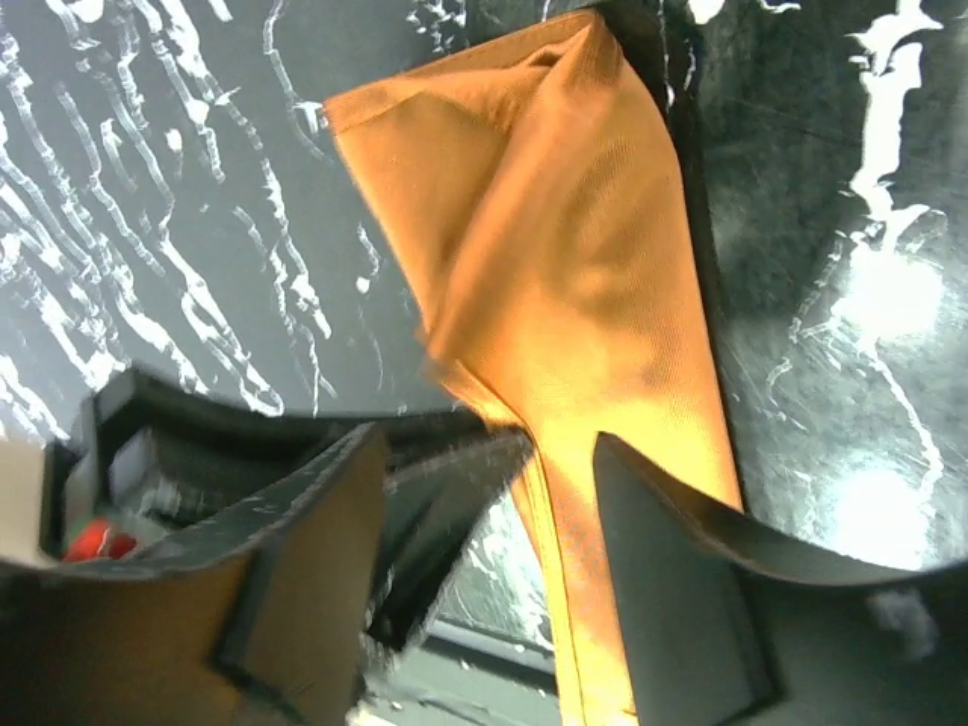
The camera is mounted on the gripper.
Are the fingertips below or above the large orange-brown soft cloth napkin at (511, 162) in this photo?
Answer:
below
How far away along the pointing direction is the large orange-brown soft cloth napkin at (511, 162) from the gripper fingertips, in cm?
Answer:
4.4
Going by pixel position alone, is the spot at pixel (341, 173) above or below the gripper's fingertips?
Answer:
above
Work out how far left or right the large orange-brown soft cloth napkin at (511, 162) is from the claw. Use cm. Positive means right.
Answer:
+0.7
